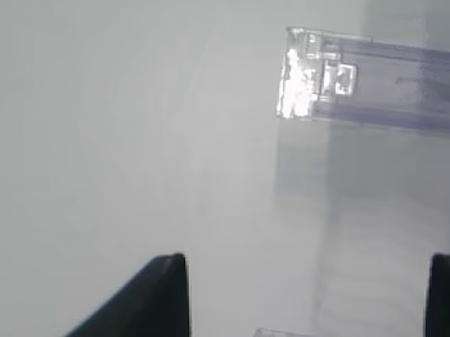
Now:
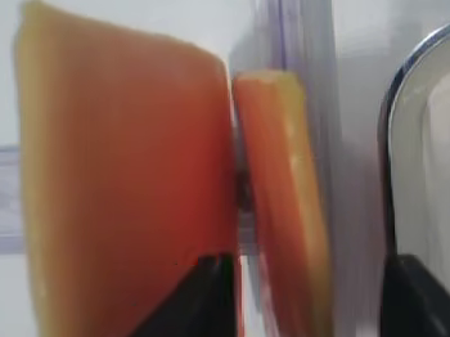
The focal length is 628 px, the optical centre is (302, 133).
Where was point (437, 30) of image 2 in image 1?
out of view
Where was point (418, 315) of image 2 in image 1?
on the gripper
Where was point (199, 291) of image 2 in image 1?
on the gripper
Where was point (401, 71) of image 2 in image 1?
out of view
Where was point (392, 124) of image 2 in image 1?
out of view
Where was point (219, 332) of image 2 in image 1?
on the gripper
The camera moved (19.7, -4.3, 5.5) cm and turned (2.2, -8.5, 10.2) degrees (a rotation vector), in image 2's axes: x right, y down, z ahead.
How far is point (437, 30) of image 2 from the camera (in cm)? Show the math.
Match in image 1: out of view, so can't triangulate
Depth by eye ~ 17.4 cm
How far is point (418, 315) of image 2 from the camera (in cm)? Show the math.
Match in image 1: it moves with the camera, so can't triangulate
Depth by eye ~ 9.2 cm
